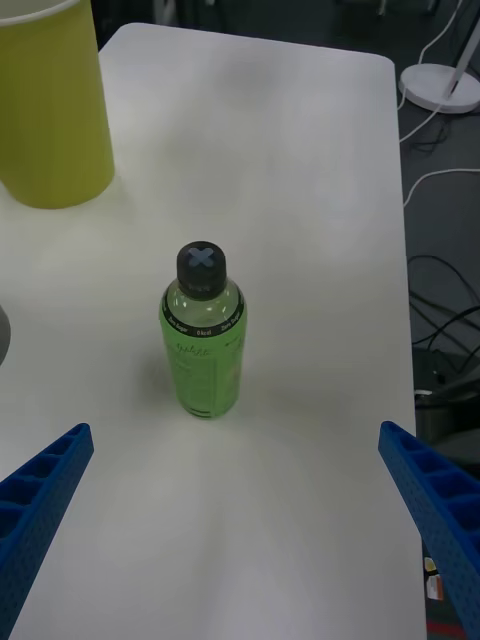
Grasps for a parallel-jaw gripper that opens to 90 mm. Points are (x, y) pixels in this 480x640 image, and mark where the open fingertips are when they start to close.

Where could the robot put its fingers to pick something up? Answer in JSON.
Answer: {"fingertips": [[149, 275], [252, 318]]}

